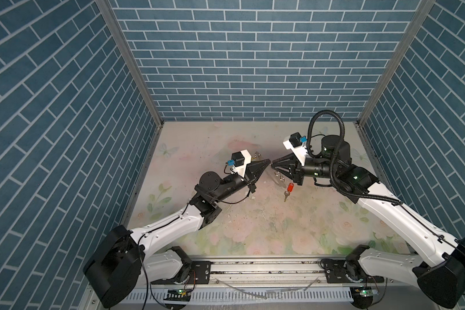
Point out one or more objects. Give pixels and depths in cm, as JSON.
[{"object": "key with red tag", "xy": [290, 188], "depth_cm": 96.6}]
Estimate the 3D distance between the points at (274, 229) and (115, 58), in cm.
96.5
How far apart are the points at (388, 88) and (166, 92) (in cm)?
112.0
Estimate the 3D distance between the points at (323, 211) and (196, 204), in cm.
56.0
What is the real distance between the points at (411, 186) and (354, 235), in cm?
32.2
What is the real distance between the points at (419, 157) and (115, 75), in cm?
127.5
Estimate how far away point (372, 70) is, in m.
1.02
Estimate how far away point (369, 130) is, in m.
1.21
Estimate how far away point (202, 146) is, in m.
1.12
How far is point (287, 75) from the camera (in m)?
1.04
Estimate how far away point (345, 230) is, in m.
0.86
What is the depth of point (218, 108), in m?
1.21
